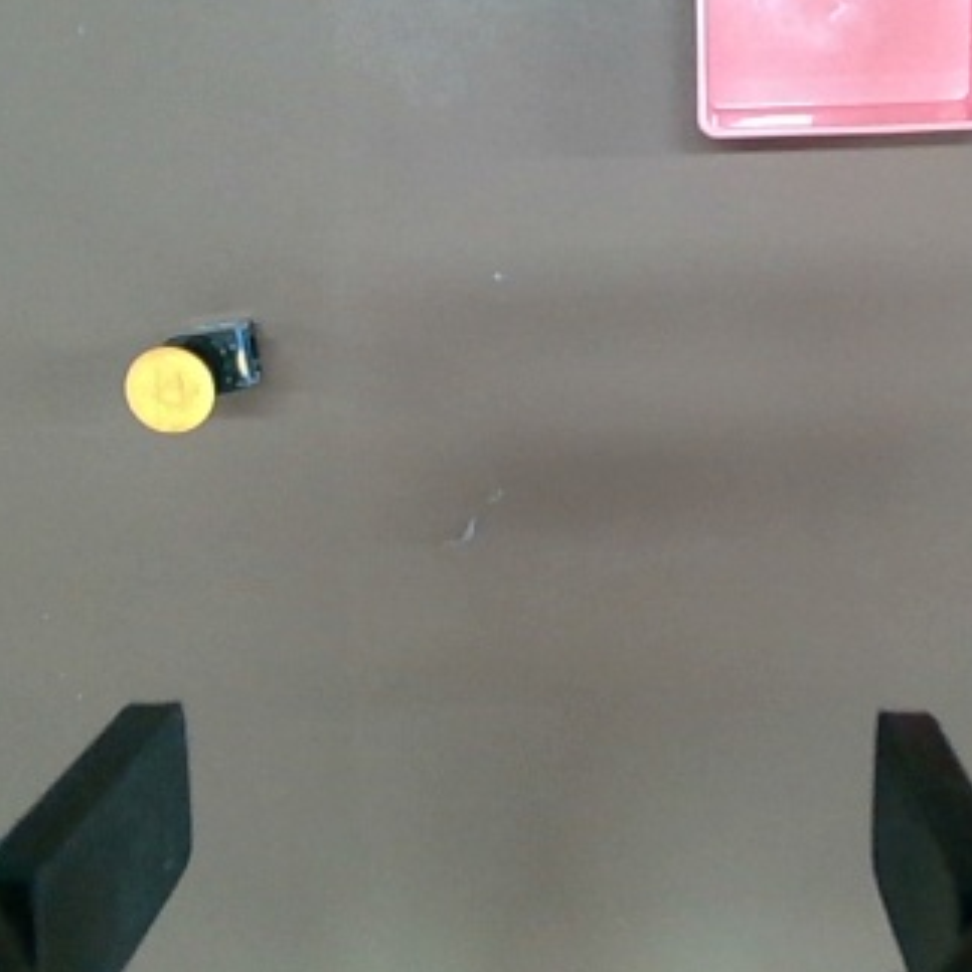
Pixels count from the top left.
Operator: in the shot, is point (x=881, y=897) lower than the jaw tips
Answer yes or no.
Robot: Yes.
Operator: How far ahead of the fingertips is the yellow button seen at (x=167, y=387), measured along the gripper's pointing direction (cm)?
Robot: 34.5
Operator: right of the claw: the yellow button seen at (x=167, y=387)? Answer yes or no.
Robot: No.
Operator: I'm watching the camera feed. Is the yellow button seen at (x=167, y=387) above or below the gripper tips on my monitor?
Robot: Above.
